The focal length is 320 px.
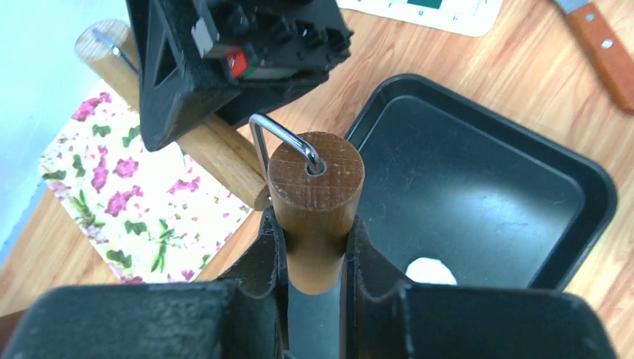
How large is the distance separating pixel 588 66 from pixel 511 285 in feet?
0.736

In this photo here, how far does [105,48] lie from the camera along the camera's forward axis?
162mm

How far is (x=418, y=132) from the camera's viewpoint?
1.128 feet

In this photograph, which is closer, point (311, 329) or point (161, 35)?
point (161, 35)

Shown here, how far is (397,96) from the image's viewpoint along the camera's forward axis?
352 mm

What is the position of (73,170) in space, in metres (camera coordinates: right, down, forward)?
(-0.354, -0.017, 0.453)

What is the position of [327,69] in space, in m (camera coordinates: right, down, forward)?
(0.002, -0.049, 0.141)

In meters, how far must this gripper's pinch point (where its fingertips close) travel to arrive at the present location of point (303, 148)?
0.059

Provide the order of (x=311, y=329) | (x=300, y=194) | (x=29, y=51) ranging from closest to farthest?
(x=300, y=194), (x=311, y=329), (x=29, y=51)

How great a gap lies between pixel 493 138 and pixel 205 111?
29.3cm

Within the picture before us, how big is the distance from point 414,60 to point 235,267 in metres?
0.332

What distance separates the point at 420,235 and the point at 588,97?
20.7 centimetres

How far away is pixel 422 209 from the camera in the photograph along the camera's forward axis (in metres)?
0.334

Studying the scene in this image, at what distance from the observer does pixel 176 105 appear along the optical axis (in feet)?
0.395

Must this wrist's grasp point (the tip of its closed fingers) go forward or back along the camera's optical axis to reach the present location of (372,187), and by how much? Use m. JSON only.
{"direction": "forward", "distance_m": 0.200}

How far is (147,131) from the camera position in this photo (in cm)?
15.9

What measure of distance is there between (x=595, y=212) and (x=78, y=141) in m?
0.623

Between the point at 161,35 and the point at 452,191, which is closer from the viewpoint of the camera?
the point at 161,35

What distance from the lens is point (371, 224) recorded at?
34.6 centimetres

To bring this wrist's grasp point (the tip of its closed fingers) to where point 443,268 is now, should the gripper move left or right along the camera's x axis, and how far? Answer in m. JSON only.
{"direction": "right", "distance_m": 0.119}

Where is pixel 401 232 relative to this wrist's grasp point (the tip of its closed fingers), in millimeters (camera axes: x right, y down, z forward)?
(84, 35, 188)

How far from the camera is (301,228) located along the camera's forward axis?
10.3 centimetres

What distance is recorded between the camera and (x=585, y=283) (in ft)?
0.958

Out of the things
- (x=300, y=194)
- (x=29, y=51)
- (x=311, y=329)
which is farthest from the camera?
(x=29, y=51)

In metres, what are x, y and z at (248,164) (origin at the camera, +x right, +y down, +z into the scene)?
(-0.038, -0.009, 0.164)

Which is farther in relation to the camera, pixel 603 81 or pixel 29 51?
pixel 29 51

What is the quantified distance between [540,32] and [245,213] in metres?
0.368
